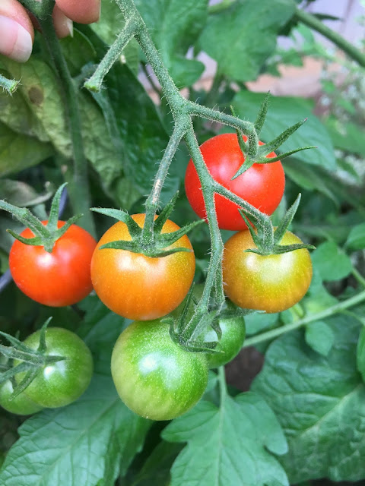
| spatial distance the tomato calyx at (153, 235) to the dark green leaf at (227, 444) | 9.0 cm |
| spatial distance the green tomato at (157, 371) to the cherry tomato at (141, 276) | 2.6 cm |
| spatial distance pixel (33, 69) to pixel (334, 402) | 16.2 cm |
